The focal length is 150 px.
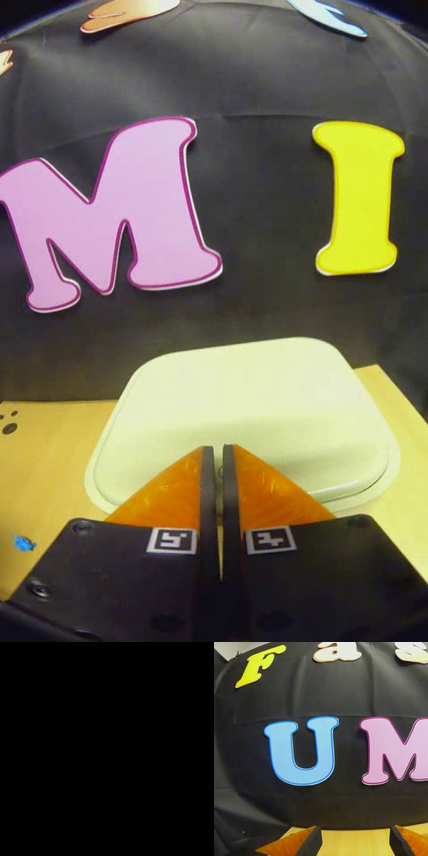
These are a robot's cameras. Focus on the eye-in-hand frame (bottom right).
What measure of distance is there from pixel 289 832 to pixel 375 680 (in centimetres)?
96.6

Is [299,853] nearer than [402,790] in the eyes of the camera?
Yes

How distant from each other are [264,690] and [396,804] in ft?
2.94

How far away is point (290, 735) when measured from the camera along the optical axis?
0.61 m

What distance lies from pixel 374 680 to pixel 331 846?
0.87 m

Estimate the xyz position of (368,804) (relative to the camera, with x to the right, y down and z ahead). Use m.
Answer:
(0.201, 0.278, 0.570)

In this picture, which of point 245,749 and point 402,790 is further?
point 245,749

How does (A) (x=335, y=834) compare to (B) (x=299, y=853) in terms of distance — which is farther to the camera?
(A) (x=335, y=834)

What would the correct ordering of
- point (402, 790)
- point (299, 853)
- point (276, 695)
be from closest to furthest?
point (299, 853) → point (402, 790) → point (276, 695)

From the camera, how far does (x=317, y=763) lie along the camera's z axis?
0.58 m

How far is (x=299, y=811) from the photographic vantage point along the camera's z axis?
2.138 ft

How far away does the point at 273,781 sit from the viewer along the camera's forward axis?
63.0cm

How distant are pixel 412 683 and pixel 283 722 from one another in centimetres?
61.8

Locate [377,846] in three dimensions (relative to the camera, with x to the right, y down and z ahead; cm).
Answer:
(21.6, 46.7, 45.3)

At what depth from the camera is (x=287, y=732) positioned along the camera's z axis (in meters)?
0.61

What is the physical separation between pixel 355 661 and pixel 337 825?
927 mm

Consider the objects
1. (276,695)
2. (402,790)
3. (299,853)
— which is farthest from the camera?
(276,695)

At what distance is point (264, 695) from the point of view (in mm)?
659

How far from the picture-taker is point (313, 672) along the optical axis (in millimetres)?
620

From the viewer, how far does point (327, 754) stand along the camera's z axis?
576 mm

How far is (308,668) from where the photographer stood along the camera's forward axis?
62.6 cm

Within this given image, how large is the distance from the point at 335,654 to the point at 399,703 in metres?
0.43

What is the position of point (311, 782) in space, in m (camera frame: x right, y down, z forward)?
(-0.044, 0.157, 0.589)
